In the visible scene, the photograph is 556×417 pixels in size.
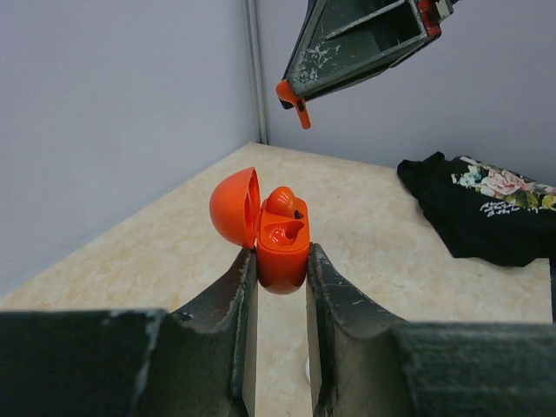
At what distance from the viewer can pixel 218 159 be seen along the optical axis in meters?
0.884

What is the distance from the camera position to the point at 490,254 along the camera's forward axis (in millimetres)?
498

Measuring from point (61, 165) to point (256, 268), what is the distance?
568 mm

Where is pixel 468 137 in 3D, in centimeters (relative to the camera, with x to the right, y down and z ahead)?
(39.5, -15.1, 71.4)

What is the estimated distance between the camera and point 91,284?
20.64 inches

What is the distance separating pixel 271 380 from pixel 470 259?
351 millimetres

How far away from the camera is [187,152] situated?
0.786 metres

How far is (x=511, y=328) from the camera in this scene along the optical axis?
0.034 metres

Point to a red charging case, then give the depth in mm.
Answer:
(280, 243), 127 mm

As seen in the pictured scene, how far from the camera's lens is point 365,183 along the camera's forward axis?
0.729 metres

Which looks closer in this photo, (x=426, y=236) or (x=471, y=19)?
(x=426, y=236)

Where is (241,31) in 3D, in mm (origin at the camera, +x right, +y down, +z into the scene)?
(-102, -438, 833)

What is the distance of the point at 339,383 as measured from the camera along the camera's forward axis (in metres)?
0.066

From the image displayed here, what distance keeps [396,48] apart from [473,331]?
18.6 centimetres

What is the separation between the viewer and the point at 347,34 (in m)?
0.186

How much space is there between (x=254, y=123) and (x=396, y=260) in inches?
24.10

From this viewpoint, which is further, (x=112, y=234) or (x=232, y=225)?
(x=112, y=234)
